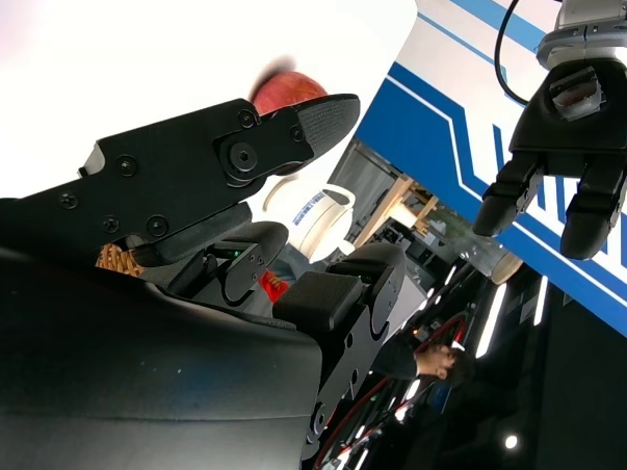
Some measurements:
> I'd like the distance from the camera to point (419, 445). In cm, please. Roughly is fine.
336 cm.
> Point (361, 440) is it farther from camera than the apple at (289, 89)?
Yep.
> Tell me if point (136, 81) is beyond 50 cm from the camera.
Nope.
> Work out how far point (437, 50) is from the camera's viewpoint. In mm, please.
1042 mm.
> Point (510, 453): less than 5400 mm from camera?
Yep.
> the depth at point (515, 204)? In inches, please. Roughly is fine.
13 in.
